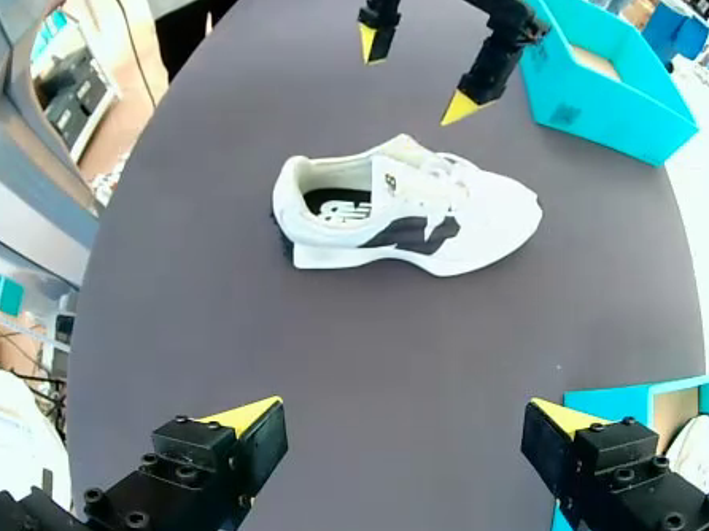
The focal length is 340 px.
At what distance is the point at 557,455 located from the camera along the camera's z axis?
73mm

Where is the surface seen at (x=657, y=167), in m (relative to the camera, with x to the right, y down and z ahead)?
(0.577, -0.207, 0.433)

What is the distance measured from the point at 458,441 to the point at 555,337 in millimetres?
166

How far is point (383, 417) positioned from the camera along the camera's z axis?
1.022ft

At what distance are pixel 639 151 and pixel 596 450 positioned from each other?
2.080 ft

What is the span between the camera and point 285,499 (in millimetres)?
281

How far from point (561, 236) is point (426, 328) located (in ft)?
0.74

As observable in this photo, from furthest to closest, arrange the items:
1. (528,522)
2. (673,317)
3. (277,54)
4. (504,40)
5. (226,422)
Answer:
1. (277,54)
2. (673,317)
3. (528,522)
4. (504,40)
5. (226,422)

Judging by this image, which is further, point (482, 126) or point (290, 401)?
point (482, 126)

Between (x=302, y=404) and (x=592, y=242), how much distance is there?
42.0cm

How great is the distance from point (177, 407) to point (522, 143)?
0.57 m

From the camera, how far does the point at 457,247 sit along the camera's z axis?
0.33 metres

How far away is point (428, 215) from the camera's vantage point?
296mm

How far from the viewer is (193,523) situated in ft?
0.17

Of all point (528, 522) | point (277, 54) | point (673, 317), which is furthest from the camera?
point (277, 54)

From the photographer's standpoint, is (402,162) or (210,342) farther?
(210,342)

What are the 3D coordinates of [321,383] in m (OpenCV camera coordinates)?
(-0.035, 0.119, 0.324)

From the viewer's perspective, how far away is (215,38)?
543 mm

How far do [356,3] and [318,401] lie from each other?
0.76m

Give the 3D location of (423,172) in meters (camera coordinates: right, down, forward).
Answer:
(0.063, -0.088, 0.301)

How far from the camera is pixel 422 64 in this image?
490 millimetres

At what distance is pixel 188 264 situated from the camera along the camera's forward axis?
37.1 cm
